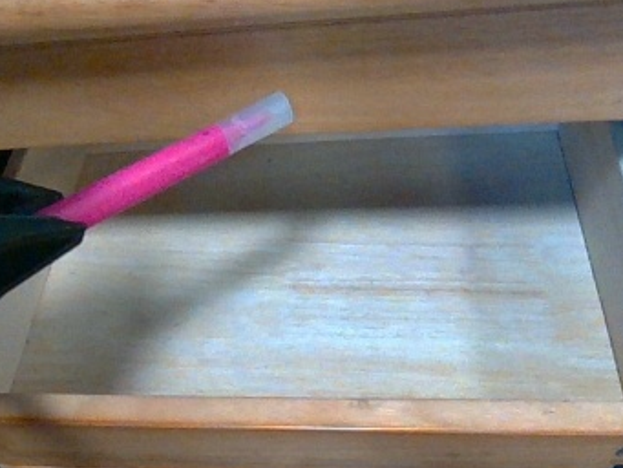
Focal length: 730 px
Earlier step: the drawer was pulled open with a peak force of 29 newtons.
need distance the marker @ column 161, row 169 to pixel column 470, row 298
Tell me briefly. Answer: Roughly 200 millimeters.
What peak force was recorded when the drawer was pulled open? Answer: The peak force recorded was 29 newtons.
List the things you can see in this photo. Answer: Pink capped marker, dark gripper, open wooden drawer
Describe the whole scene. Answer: A dark gripper at the left edge holds a slim object with a pink body and a pale cap. Below it is an open wooden drawer with nothing inside, and a shadow falls across its floor.
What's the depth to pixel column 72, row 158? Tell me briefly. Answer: Looks like 385 millimeters.
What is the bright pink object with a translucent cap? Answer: A marker or pen
